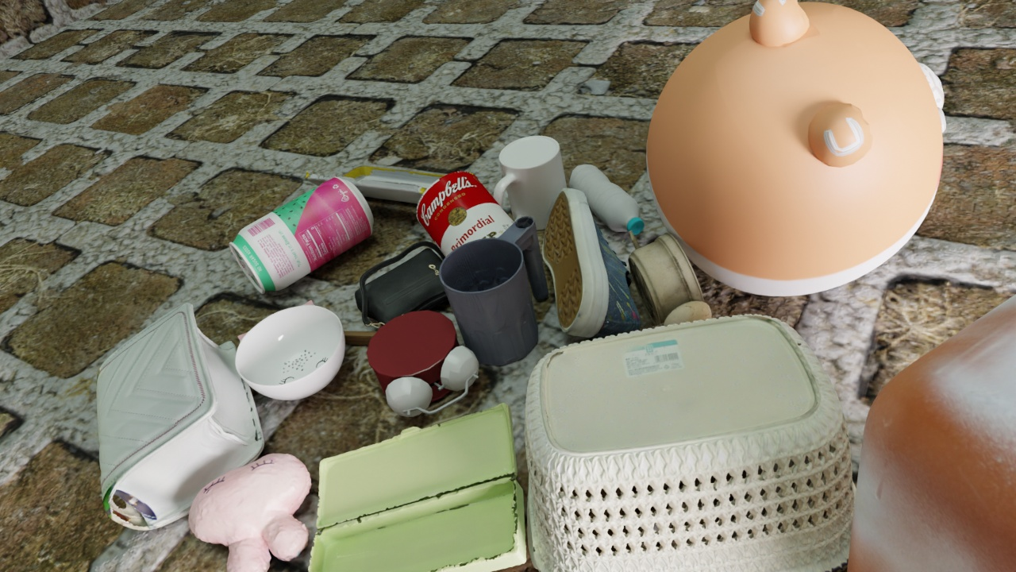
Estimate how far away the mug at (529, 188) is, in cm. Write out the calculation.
Opposite edges: (537, 135), (538, 230)
Real size ≈ 11.5 cm
Size in pixels = √((538 - 537)² + (230 - 135)²) = 95 px
Focal length ≈ 730 px
Distance from the camera = focal length × real size / size in pixels = 730 × 11.5 / 95 = 88.4 cm
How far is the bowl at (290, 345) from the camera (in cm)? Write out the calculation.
Opposite edges: (235, 354), (345, 353)
Real size ≈ 11.6 cm
Size in pixels = √((345 - 235)² + (354 - 353)²) = 110 px
Distance from the camera = focal length × real size / size in pixels = 730 × 11.6 / 110 = 77.0 cm
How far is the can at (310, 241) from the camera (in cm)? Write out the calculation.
Opposite edges: (243, 271), (364, 197)
Real size ≈ 17.9 cm
Size in pixels = √((364 - 243)² + (271 - 197)²) = 142 px
Distance from the camera = focal length × real size / size in pixels = 730 × 17.9 / 142 = 92.0 cm
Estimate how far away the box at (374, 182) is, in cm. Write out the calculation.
Opposite edges: (306, 173), (427, 189)
Real size ≈ 16.8 cm
Size in pixels = √((427 - 306)² + (189 - 173)²) = 122 px
Distance from the camera = focal length × real size / size in pixels = 730 × 16.8 / 122 = 100.5 cm
